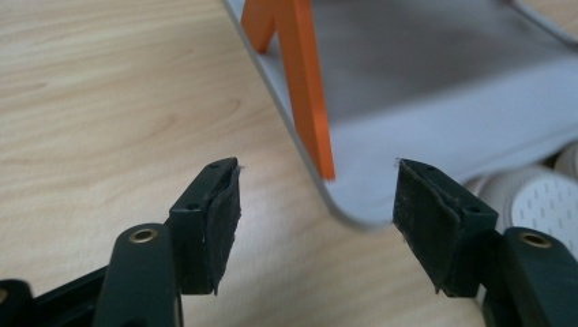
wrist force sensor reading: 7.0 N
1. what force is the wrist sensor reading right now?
the wrist sensor is reading 7.0 N.
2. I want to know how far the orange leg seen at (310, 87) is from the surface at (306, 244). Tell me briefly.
7.6cm or so.
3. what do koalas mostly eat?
koalas mostly eat eucalyptus leaves.
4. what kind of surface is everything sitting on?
a light wood-grain surface
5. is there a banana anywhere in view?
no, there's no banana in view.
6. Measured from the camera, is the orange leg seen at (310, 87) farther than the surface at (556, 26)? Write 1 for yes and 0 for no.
0
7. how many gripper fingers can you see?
two fingers
